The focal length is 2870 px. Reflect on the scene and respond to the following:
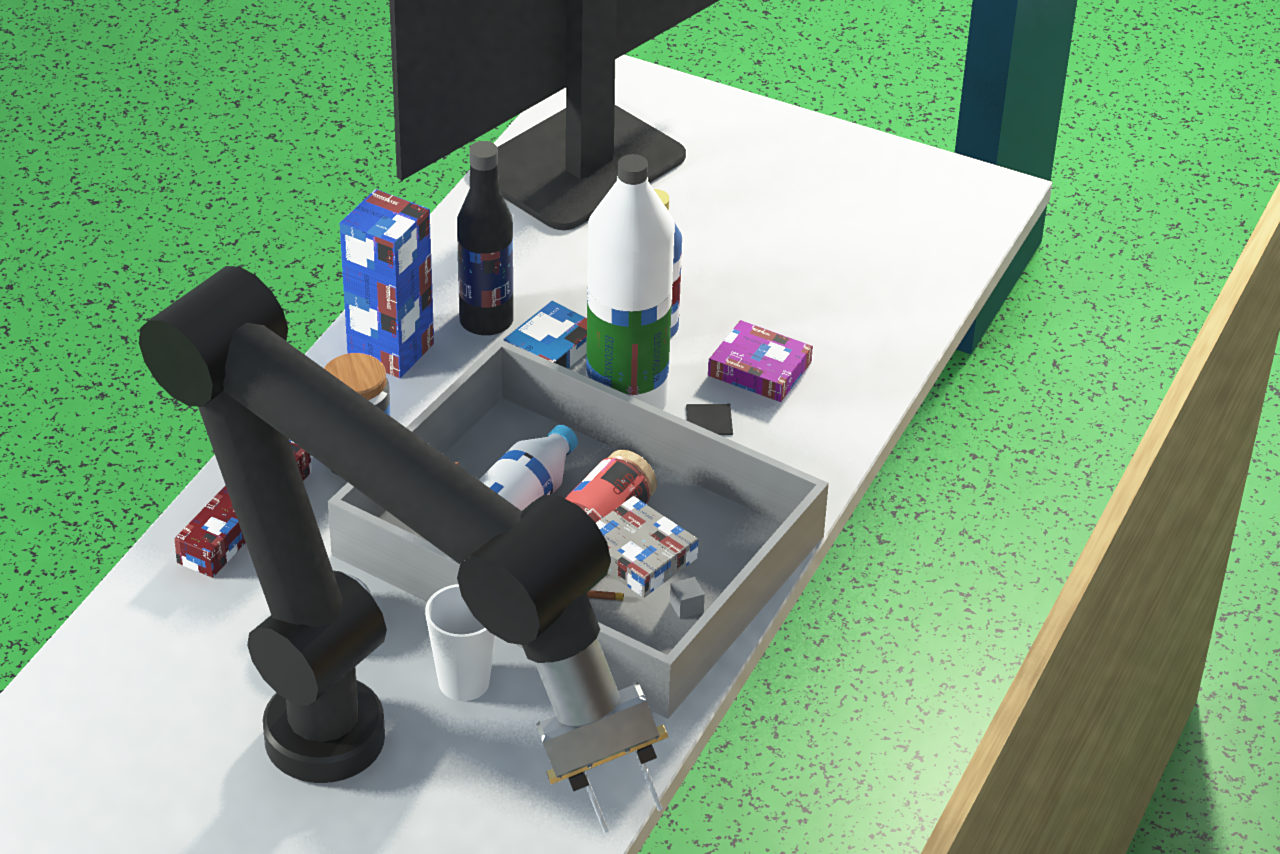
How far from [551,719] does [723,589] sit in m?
0.491

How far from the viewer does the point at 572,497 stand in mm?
2869

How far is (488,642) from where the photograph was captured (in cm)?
269.8

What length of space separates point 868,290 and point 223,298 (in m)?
1.008

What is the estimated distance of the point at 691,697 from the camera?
2.756m

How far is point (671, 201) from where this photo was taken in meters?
3.337

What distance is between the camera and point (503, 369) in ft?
9.976

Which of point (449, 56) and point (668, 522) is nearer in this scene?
point (668, 522)

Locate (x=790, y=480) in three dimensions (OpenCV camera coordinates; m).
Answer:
(0.152, 0.054, 2.891)

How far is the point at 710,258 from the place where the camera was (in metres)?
3.260

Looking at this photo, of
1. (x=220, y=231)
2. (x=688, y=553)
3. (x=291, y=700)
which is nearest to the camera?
(x=291, y=700)

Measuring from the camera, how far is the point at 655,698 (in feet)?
8.948

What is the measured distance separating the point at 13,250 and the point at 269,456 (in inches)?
82.81

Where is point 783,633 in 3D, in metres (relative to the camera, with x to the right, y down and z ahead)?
(0.194, 0.279, 3.880)

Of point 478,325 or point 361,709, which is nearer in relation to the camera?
point 361,709

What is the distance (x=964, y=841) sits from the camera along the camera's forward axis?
8.144ft

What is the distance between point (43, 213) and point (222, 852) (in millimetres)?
2134

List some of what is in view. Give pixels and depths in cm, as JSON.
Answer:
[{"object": "box", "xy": [760, 360], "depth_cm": 309.0}, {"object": "tile", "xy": [711, 417], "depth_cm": 305.4}]
